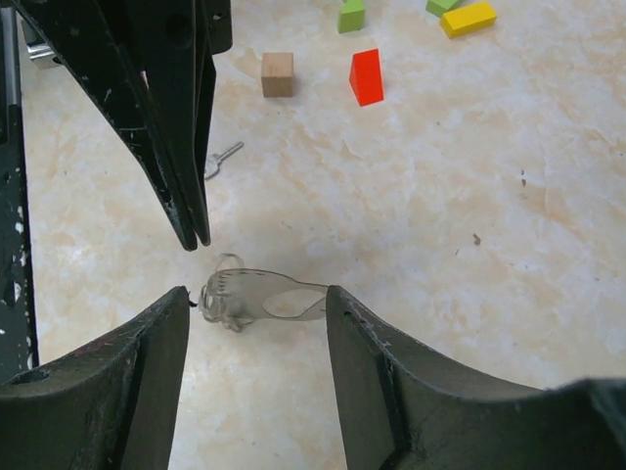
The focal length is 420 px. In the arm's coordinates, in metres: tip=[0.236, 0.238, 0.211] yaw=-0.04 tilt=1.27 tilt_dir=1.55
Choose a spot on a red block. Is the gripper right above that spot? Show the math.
Red block: pixel (365, 70)
Where the gripper would land: (271, 362)
Offset right in the picture ≈ 0.090 m
Offset up in the picture ≈ 0.264 m
Picture right, in the arm's axes = (cos(yaw), sin(yaw)) = (cos(-0.04), sin(-0.04)) = (0.999, -0.040)
Picture up, in the arm's axes = (-sin(yaw), cos(yaw)) = (0.040, 0.999)
Move = offset right × picture right + offset up × picture up = 0.090 × (0.999, -0.040) + 0.264 × (0.040, 0.999) = (0.100, 0.260) m
New position = tip + move = (0.236, 0.238) + (0.100, 0.260) = (0.336, 0.498) m
Distance to move = √(0.100² + 0.260²) = 0.279 m
Lined up (within 0.02 m)? 0.279 ≥ 0.02, so no
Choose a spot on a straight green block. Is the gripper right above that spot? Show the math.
Straight green block: pixel (347, 26)
Where the gripper would land: (271, 362)
Offset right in the picture ≈ 0.079 m
Offset up in the picture ≈ 0.339 m
Picture right, in the arm's axes = (cos(yaw), sin(yaw)) = (cos(-0.04), sin(-0.04)) = (0.999, -0.040)
Picture up, in the arm's axes = (-sin(yaw), cos(yaw)) = (0.040, 0.999)
Move = offset right × picture right + offset up × picture up = 0.079 × (0.999, -0.040) + 0.339 × (0.040, 0.999) = (0.092, 0.336) m
New position = tip + move = (0.236, 0.238) + (0.092, 0.336) = (0.328, 0.574) m
Distance to move = √(0.092² + 0.336²) = 0.348 m
Lined up (within 0.02 m)? 0.348 ≥ 0.02, so no
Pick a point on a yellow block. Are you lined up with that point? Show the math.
Yellow block: pixel (460, 20)
Where the gripper would land: (271, 362)
Offset right in the picture ≈ 0.194 m
Offset up in the picture ≈ 0.336 m
Picture right, in the arm's axes = (cos(yaw), sin(yaw)) = (cos(-0.04), sin(-0.04)) = (0.999, -0.040)
Picture up, in the arm's axes = (-sin(yaw), cos(yaw)) = (0.040, 0.999)
Move = offset right × picture right + offset up × picture up = 0.194 × (0.999, -0.040) + 0.336 × (0.040, 0.999) = (0.207, 0.328) m
New position = tip + move = (0.236, 0.238) + (0.207, 0.328) = (0.443, 0.566) m
Distance to move = √(0.207² + 0.328²) = 0.388 m
Lined up (within 0.02 m)? 0.388 ≥ 0.02, so no
